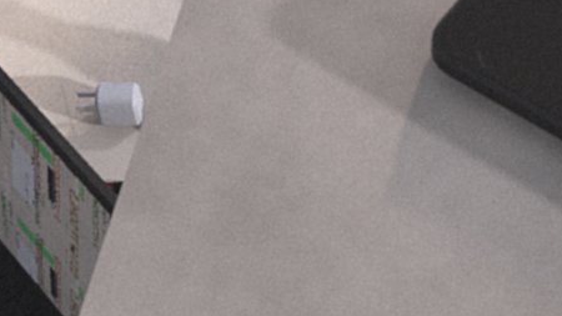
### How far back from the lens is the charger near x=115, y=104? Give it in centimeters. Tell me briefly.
I'd say 98.8 centimeters.

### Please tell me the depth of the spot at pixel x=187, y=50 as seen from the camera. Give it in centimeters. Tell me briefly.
Somewhere near 35.5 centimeters.

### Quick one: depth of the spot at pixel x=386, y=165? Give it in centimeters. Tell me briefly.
I'd estimate 33.1 centimeters.

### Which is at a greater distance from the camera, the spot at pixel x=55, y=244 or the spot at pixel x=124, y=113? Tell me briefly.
The spot at pixel x=124, y=113 is further.

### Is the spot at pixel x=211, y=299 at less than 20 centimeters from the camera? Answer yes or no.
No

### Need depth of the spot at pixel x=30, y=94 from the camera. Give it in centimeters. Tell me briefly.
Depth: 103.9 centimeters.

